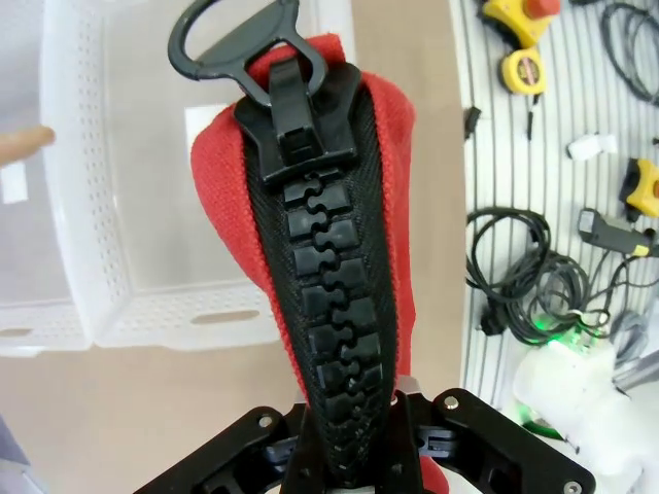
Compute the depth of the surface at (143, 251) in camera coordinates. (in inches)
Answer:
approximately 11.7 inches
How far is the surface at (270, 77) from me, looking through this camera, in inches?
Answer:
approximately 3.3 inches
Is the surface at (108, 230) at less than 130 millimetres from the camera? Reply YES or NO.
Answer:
NO
